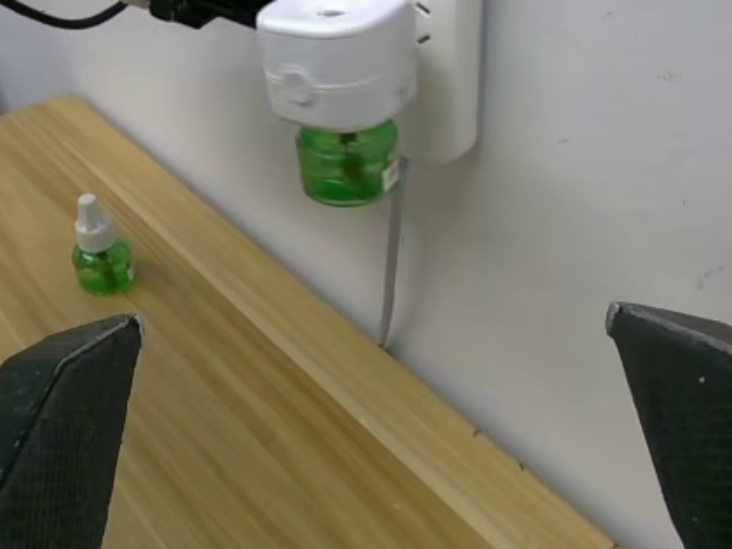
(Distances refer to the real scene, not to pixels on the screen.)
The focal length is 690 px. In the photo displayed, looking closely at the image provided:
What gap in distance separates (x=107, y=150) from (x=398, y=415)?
0.413 meters

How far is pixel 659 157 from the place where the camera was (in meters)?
0.290

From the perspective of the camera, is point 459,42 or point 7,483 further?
point 459,42

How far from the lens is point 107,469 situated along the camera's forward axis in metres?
0.085

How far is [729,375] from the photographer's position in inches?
3.04

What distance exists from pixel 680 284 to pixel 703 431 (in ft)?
0.827

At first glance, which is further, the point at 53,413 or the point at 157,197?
the point at 157,197

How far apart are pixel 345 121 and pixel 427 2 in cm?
7.2

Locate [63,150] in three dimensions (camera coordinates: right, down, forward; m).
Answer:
(-0.306, -0.125, 0.665)

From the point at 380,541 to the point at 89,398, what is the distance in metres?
0.337

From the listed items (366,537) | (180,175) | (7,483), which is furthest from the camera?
(180,175)

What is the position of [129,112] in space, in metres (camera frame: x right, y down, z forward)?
(-0.251, -0.172, 0.702)

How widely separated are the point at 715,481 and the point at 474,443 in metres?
0.371

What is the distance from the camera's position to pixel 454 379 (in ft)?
1.588

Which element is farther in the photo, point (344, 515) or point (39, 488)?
point (344, 515)

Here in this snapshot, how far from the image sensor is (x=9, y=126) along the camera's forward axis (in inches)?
27.17

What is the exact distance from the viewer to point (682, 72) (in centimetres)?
26.8

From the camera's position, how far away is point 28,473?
63mm

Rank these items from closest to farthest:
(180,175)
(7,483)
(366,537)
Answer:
1. (7,483)
2. (366,537)
3. (180,175)

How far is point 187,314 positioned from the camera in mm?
503

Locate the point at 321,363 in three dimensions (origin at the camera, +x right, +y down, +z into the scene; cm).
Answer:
(-3.2, 6.2, 47.9)

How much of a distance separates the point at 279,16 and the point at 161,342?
293mm

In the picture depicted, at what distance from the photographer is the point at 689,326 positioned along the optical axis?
0.291 feet
